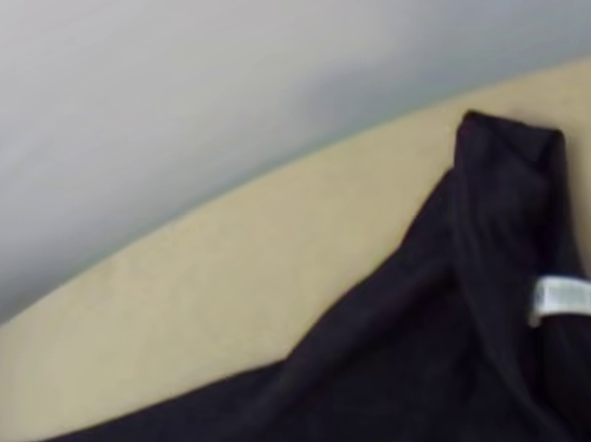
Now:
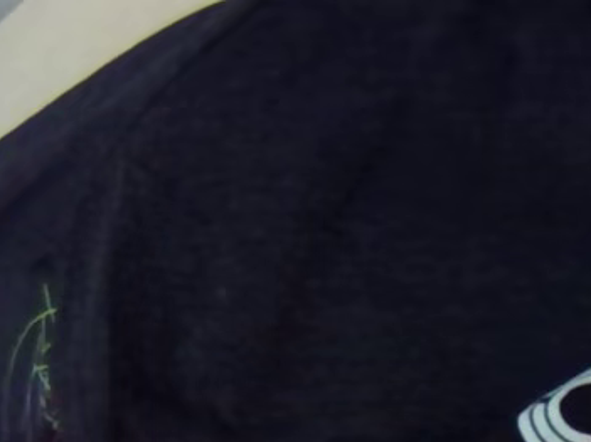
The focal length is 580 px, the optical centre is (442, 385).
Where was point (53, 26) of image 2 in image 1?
[102, 330]
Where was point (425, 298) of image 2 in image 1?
out of view
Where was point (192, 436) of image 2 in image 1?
out of view
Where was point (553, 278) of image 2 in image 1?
out of view
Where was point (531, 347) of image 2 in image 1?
out of view
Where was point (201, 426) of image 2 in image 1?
out of view
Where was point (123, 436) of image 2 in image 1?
out of view
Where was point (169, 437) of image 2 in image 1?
out of view
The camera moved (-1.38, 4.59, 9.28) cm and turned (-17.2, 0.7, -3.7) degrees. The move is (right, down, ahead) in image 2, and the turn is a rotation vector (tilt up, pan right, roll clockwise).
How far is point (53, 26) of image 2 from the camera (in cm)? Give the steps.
Same point in image 1: (102, 330)
Lens distortion: too large to triangulate
Depth by eye ≈ 21.3 cm
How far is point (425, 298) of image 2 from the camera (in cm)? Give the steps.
Same point in image 1: out of view, so can't triangulate
Depth by eye ≈ 13.5 cm
